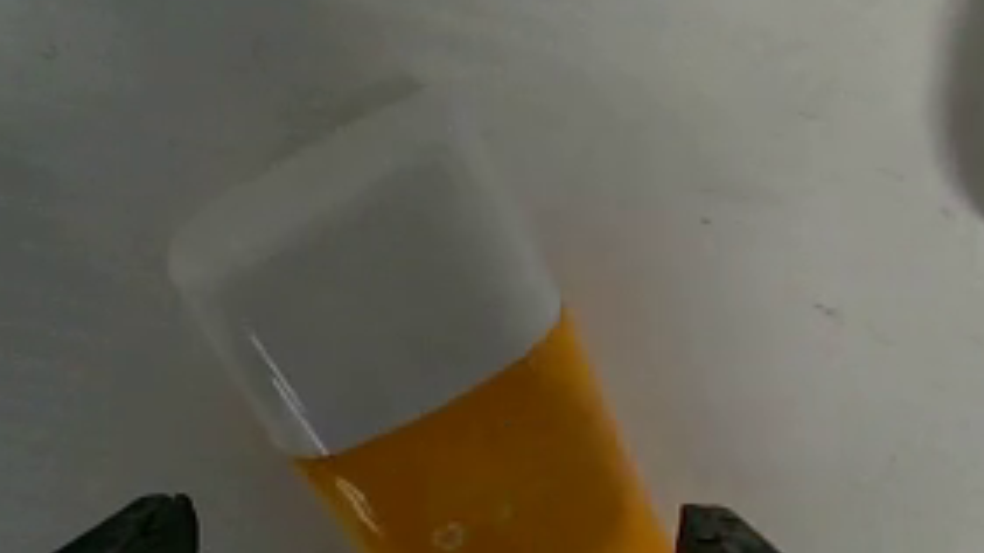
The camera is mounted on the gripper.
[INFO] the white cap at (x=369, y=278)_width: 3.7 cm
